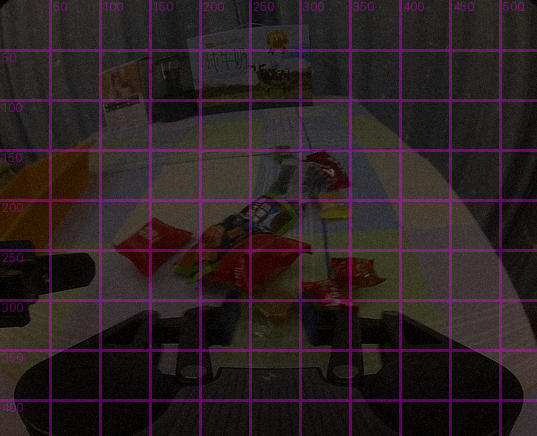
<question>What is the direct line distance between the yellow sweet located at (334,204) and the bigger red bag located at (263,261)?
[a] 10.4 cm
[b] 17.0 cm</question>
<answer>[a] 10.4 cm</answer>
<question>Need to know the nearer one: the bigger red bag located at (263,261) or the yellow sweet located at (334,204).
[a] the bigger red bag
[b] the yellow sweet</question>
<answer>[a] the bigger red bag</answer>
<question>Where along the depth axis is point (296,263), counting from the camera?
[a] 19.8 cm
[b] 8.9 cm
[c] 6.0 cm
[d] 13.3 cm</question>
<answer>[a] 19.8 cm</answer>
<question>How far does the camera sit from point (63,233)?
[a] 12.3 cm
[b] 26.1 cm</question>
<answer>[b] 26.1 cm</answer>
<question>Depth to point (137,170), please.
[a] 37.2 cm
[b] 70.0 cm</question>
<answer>[a] 37.2 cm</answer>
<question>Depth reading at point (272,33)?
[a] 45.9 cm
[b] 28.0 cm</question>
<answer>[a] 45.9 cm</answer>
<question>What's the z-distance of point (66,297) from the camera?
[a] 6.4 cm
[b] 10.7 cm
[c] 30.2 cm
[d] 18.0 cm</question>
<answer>[d] 18.0 cm</answer>
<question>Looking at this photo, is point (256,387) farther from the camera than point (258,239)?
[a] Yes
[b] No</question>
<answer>[b] No</answer>
